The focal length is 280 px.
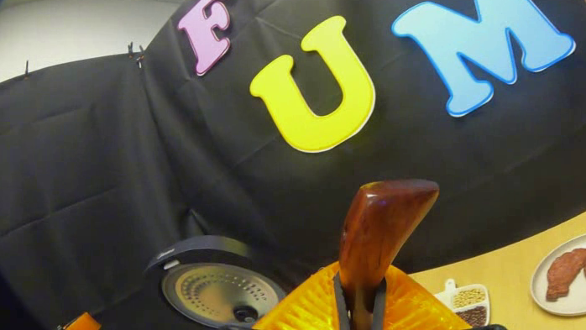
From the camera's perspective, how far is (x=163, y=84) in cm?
95.8

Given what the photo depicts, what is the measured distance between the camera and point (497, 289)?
35.6 cm

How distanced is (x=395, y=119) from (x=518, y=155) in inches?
11.72

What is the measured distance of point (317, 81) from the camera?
0.62 meters

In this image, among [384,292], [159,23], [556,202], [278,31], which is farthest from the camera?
[159,23]

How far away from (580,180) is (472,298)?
0.40 meters

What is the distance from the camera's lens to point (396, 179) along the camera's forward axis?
0.59 meters

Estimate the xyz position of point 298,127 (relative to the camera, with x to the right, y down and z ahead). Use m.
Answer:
(0.012, -0.108, 0.681)

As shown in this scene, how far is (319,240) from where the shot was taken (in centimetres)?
76.6

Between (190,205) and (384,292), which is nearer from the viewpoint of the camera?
(384,292)

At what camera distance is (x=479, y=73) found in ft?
1.40

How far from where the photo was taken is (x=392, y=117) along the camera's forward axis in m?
0.56

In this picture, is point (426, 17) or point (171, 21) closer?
point (426, 17)

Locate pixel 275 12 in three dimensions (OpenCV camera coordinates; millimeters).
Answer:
(-75, -471, 637)

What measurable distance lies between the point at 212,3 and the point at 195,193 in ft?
2.56

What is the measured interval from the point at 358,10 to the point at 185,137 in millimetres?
756

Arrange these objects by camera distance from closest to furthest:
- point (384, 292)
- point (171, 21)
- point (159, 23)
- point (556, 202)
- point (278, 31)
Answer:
1. point (384, 292)
2. point (556, 202)
3. point (278, 31)
4. point (171, 21)
5. point (159, 23)

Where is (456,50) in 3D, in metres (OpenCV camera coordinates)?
(0.328, -0.273, 0.437)

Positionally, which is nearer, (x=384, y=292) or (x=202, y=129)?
(x=384, y=292)

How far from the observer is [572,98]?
31.5 centimetres

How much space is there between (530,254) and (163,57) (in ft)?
4.48

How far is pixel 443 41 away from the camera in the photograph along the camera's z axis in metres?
0.45

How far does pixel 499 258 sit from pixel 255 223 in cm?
72.7
